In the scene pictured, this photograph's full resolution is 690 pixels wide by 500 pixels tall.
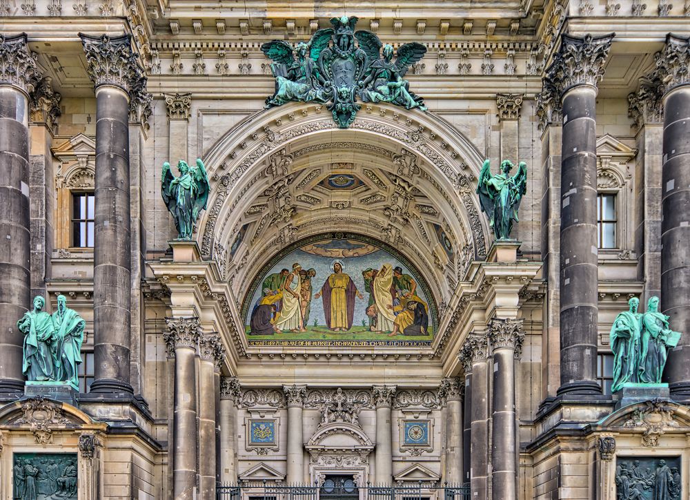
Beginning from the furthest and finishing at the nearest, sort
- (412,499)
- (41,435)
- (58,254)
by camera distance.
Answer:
(412,499), (58,254), (41,435)

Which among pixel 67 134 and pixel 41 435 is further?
pixel 67 134

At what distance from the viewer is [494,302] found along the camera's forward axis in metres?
30.1

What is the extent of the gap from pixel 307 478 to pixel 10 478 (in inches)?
500

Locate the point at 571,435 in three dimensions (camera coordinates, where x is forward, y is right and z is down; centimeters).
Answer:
(2695, 503, 411)

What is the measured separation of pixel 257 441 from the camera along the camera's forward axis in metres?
38.0

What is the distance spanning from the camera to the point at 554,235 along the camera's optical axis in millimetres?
30531

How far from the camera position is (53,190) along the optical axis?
3150cm

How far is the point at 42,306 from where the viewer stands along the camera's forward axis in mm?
27656

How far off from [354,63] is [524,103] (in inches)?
182

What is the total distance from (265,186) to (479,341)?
765 cm

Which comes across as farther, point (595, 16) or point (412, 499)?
point (412, 499)

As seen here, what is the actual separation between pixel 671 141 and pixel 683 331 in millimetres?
4604

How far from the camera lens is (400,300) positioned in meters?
39.5

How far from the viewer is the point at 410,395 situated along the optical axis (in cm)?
3841

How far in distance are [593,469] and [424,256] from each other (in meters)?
12.7

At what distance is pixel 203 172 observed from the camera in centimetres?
3048

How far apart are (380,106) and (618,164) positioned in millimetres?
6412

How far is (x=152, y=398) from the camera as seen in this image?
30.6 meters

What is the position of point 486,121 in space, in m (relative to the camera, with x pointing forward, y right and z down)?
(32.38, 3.76, -3.43)

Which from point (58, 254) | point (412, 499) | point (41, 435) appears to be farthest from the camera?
point (412, 499)

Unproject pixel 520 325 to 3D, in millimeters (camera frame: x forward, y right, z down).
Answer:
(29953, 4329, 1862)

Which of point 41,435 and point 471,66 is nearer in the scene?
point 41,435
